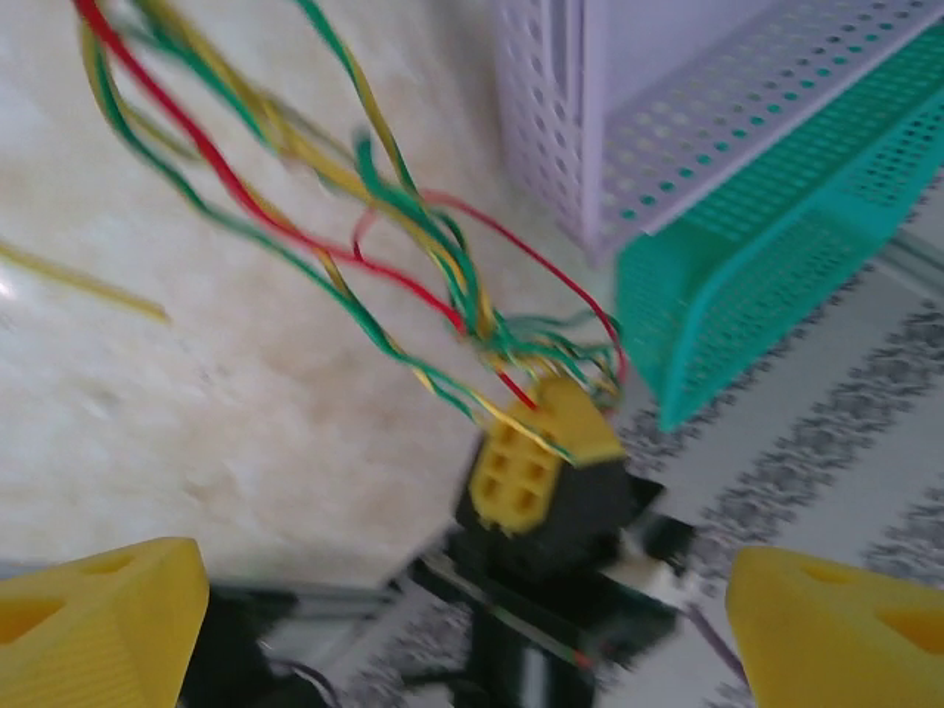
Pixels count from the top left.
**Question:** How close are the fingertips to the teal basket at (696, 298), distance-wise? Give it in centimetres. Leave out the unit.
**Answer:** 31.9

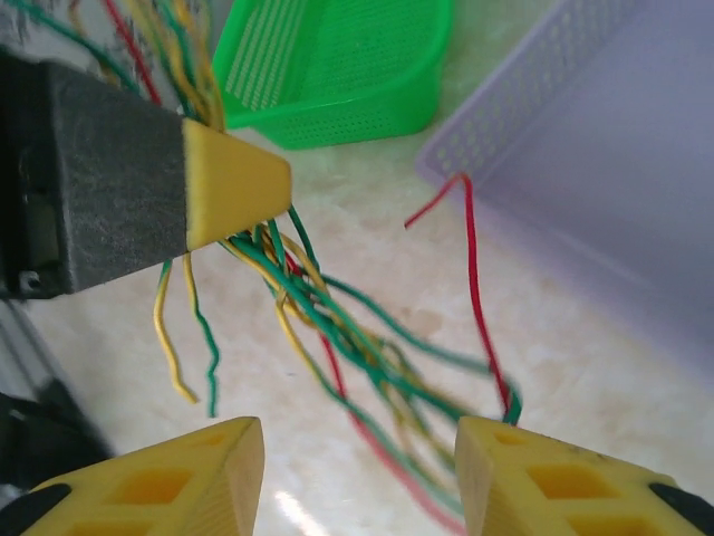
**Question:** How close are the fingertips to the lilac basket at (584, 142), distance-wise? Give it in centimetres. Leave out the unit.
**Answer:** 36.4

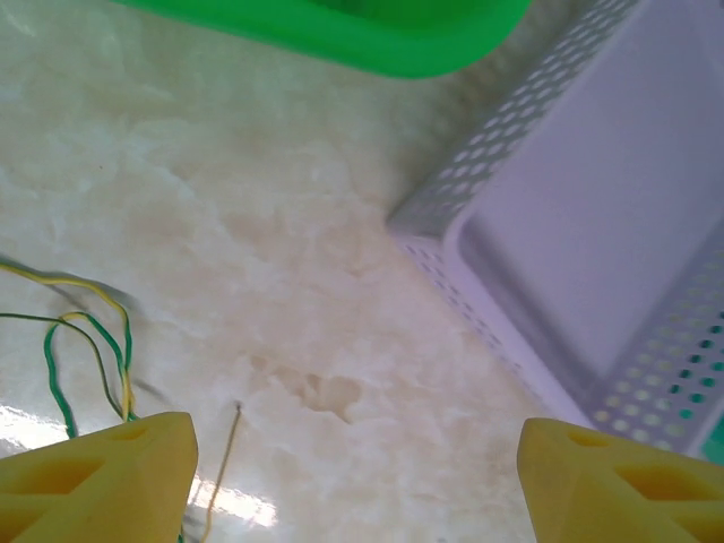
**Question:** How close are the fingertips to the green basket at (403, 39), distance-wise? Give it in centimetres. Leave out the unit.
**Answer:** 13.2

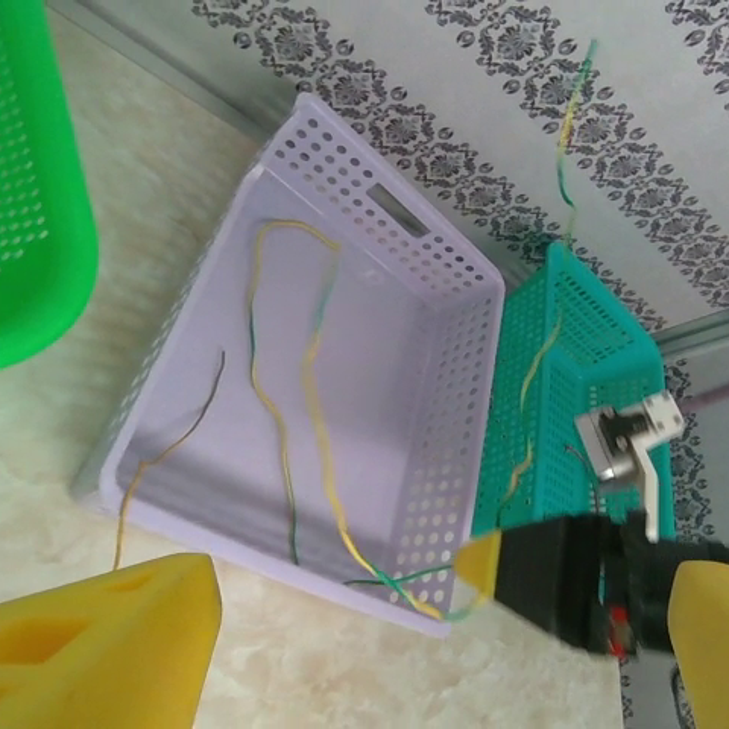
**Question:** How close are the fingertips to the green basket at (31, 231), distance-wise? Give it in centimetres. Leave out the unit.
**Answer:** 29.9

